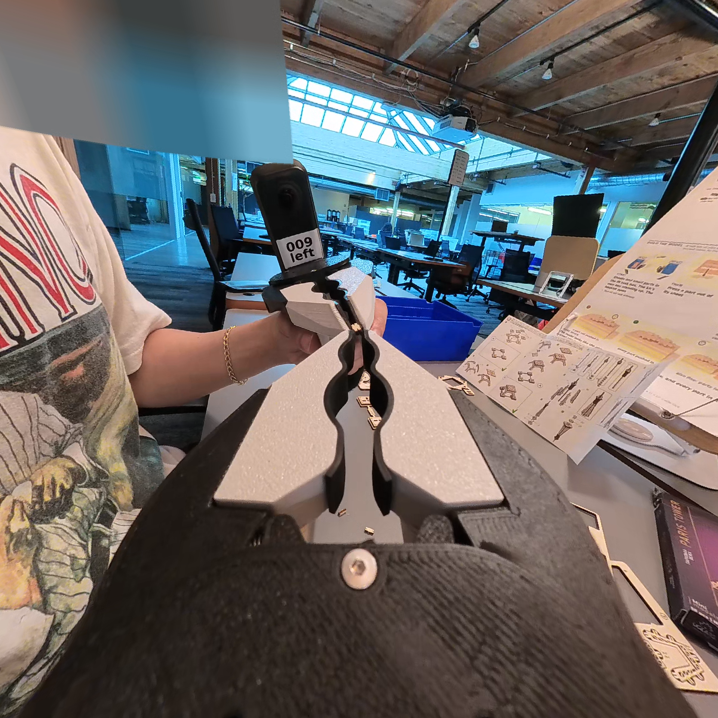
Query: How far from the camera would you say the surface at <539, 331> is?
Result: 0.588 meters
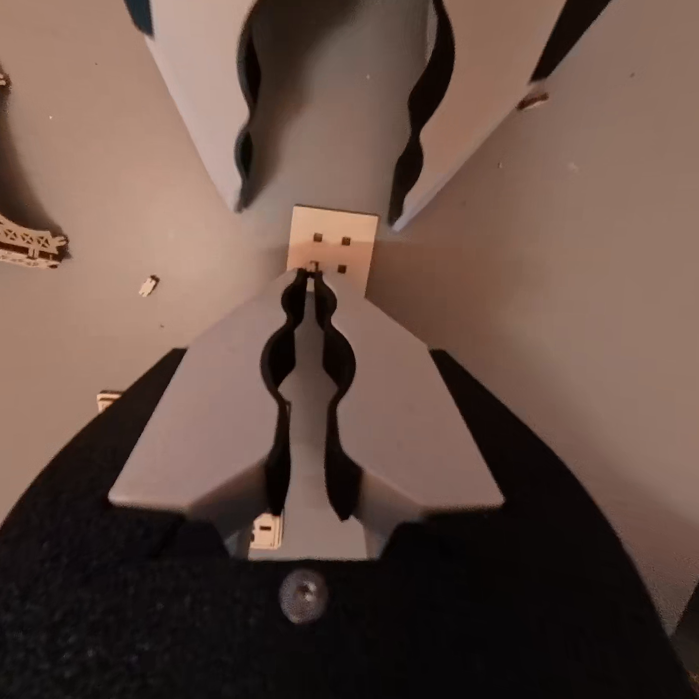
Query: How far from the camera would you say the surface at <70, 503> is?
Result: 0.062 meters
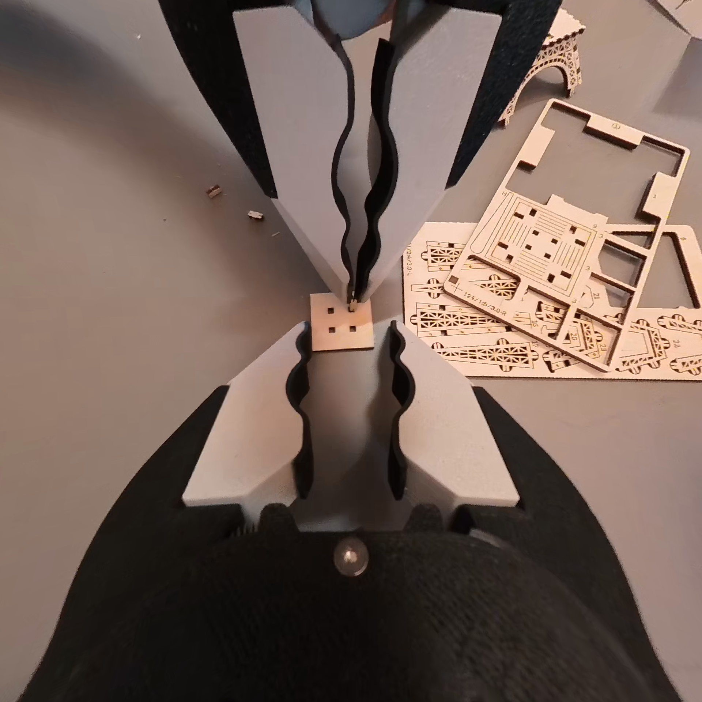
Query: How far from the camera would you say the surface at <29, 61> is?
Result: 0.207 meters
